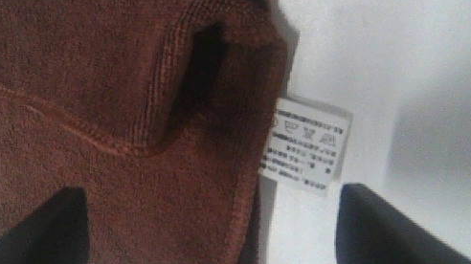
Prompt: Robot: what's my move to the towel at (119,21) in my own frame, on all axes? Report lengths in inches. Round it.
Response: Left by 1 in, up by 2 in, forward by 2 in

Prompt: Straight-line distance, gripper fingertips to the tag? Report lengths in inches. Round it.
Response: Around 2 in

